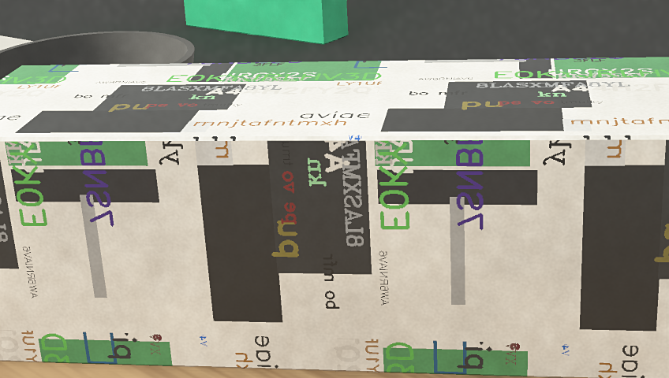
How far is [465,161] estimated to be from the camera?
258 millimetres

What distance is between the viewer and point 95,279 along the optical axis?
0.28 m

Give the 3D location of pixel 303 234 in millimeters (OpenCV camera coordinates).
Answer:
(-7, 11, 271)

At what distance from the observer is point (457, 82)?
296mm

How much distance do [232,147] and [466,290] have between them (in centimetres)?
6.6

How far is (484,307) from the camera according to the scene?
10.66 inches

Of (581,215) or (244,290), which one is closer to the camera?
(581,215)

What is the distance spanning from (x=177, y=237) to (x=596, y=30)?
294.4 centimetres

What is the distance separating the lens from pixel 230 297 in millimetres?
280

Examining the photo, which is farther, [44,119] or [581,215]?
[44,119]

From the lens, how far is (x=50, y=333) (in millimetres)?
292

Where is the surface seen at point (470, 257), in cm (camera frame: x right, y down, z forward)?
(3.2, 1.6, 26.6)

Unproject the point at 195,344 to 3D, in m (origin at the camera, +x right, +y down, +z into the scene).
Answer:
(-0.035, 0.040, 0.287)

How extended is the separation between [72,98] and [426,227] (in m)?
0.10

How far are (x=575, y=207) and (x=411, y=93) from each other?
0.06 metres

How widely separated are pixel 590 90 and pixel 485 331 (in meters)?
0.07

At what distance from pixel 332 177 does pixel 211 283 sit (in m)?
0.04

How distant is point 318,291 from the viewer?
10.86 inches

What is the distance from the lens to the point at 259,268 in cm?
27.6

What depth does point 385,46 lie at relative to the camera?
3047 millimetres
